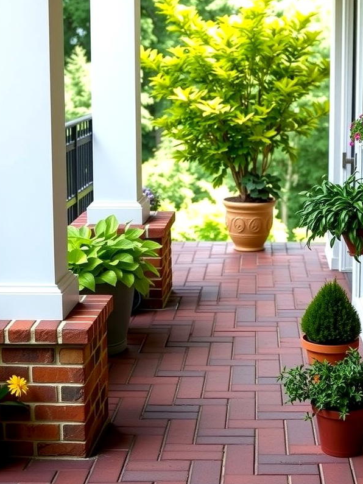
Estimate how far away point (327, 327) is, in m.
4.18
